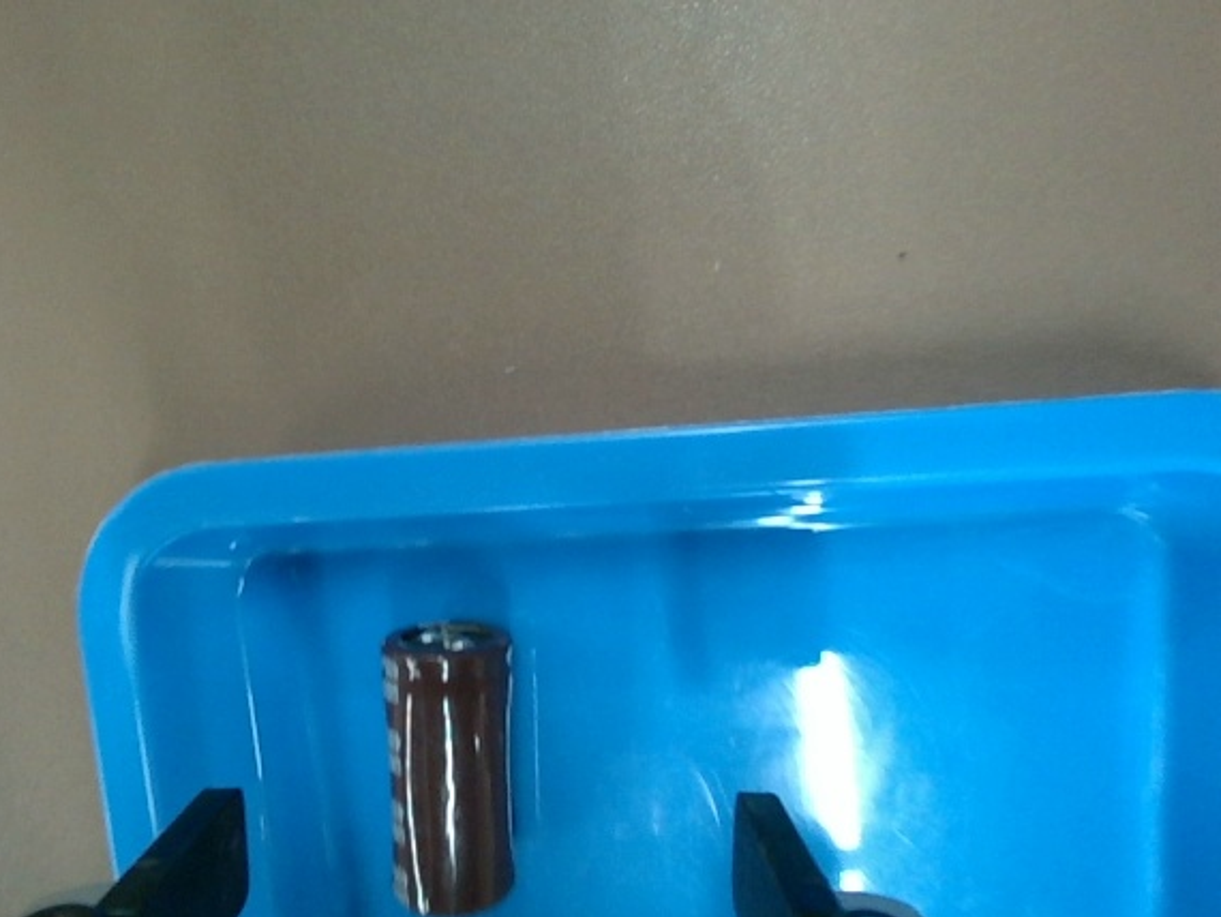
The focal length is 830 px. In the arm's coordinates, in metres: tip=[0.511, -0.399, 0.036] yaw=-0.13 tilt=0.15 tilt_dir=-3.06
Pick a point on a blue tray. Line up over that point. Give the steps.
Blue tray: at (932, 626)
Spot straight below the gripper: (515, 780)
Offset right in the image ≈ 0.094 m
Offset up in the image ≈ 0.035 m
Image right, in the arm's axes = (cos(yaw), sin(yaw)) = (cos(-0.13), sin(-0.13)) = (0.992, -0.130)
Image up, in the arm's axes = (-sin(yaw), cos(yaw)) = (0.130, 0.992)
Move = offset right × image right + offset up × image up = 0.094 × (0.992, -0.130) + 0.035 × (0.130, 0.992) = (0.098, 0.022) m
New position = tip + move = (0.511, -0.399) + (0.098, 0.022) = (0.609, -0.377) m
Length of the move = √(0.098² + 0.022²) = 0.100 m
Lined up before the move (within 0.02 m)? 0.100 ≥ 0.02, so no
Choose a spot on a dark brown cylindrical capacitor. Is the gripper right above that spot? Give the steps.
Dark brown cylindrical capacitor: at (446, 669)
Spot straight below the gripper: (515, 780)
Offset right in the image ≈ -0.012 m
Offset up in the image ≈ 0.030 m
Image right, in the arm's axes = (cos(yaw), sin(yaw)) = (cos(-0.13), sin(-0.13)) = (0.992, -0.130)
Image up, in the arm's axes = (-sin(yaw), cos(yaw)) = (0.130, 0.992)
Move = offset right × image right + offset up × image up = -0.012 × (0.992, -0.130) + 0.030 × (0.130, 0.992) = (-0.008, 0.031) m
New position = tip + move = (0.511, -0.399) + (-0.008, 0.031) = (0.503, -0.368) m
Length of the move = √((-0.008)² + 0.031²) = 0.032 m
Lined up (within 0.02 m)? 0.032 ≥ 0.02, so no
